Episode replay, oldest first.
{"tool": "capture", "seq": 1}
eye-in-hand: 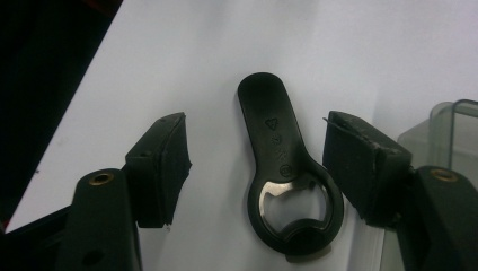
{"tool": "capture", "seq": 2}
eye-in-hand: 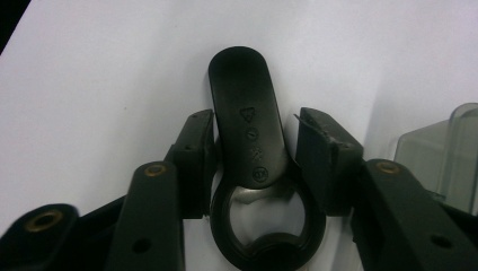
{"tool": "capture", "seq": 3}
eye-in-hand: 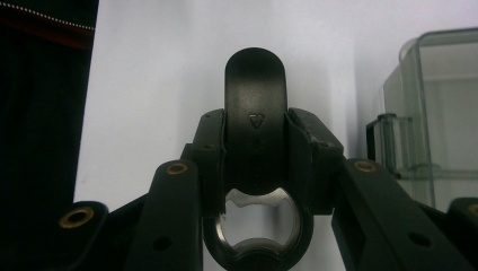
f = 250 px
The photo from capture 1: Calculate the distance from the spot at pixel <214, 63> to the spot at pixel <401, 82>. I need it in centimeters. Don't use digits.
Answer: eleven centimetres
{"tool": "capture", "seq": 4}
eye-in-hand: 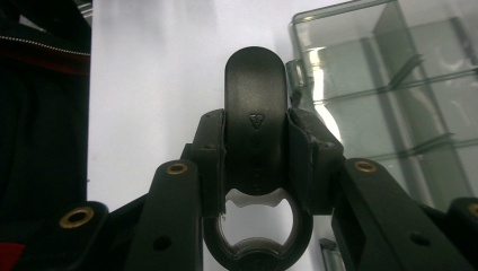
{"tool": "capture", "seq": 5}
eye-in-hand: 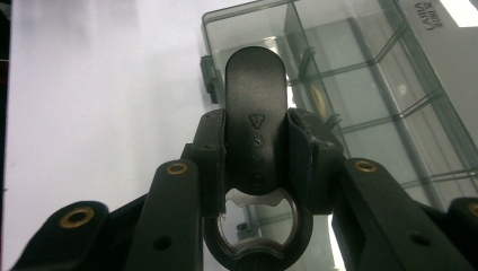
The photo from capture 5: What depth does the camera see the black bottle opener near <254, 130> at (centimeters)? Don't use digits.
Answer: nine centimetres
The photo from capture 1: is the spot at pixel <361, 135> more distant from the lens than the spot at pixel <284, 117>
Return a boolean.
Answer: false
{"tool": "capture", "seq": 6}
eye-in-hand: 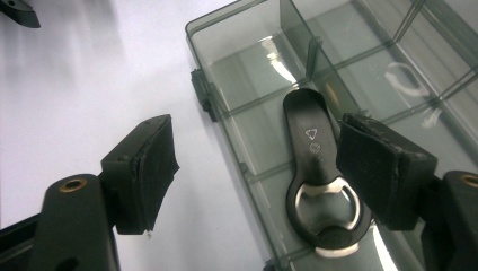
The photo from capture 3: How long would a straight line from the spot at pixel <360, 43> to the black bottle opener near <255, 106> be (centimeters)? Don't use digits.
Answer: eight centimetres
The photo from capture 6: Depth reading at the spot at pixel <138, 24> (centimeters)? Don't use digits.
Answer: twenty-two centimetres
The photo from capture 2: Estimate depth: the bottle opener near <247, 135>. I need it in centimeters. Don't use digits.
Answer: ten centimetres
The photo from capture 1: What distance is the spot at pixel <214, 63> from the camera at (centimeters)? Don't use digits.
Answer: fifteen centimetres
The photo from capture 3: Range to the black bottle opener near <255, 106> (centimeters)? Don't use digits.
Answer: nine centimetres
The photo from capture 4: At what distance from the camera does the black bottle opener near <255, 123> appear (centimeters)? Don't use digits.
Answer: nine centimetres
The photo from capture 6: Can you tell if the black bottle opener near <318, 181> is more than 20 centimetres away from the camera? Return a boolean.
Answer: false
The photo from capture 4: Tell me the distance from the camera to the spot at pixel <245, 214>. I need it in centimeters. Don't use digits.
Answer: seventeen centimetres
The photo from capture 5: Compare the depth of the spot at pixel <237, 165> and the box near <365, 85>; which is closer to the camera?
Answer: the spot at pixel <237, 165>
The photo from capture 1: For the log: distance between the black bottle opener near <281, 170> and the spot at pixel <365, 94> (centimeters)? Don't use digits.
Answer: seven centimetres
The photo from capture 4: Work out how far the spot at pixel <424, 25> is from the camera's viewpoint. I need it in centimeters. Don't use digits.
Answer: nineteen centimetres
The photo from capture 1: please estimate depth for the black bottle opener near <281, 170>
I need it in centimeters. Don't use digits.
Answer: twelve centimetres
